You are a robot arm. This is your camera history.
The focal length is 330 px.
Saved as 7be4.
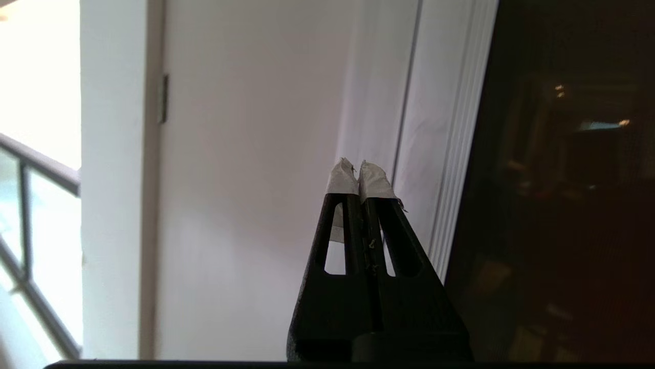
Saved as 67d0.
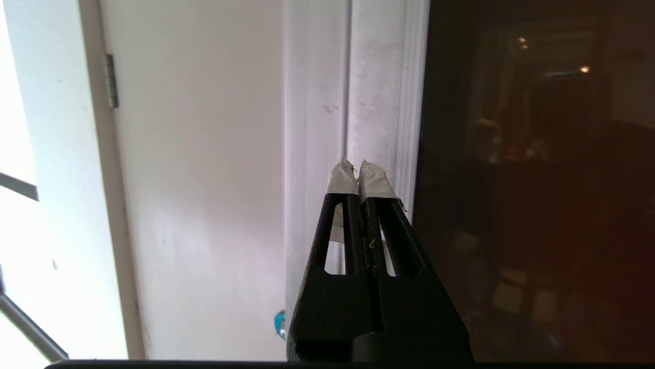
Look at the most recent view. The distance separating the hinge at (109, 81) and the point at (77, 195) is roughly 29.7 cm.
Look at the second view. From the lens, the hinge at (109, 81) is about 66.7 cm away.
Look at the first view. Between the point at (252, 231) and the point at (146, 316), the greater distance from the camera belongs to the point at (146, 316).
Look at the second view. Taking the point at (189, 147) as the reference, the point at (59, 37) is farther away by 14.9 cm.
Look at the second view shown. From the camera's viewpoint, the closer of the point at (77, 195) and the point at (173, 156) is the point at (173, 156).
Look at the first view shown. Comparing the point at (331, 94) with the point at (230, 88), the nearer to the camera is the point at (331, 94).
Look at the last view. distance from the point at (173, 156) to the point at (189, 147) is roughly 4.9 cm
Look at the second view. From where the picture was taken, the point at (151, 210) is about 66.2 cm away.
